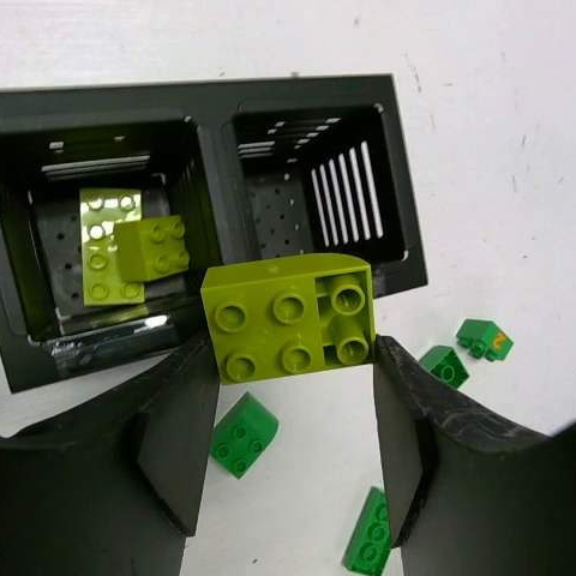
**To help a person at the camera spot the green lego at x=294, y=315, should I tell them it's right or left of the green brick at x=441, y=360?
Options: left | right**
left

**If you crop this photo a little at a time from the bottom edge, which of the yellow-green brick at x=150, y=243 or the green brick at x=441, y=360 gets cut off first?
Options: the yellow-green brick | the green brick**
the green brick

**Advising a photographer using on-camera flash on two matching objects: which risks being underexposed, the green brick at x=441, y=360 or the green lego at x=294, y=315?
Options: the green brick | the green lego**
the green brick

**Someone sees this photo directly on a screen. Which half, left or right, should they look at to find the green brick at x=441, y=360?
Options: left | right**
right

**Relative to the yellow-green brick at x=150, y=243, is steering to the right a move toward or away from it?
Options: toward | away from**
away from

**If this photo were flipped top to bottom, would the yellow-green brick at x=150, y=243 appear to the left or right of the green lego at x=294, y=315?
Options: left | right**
left

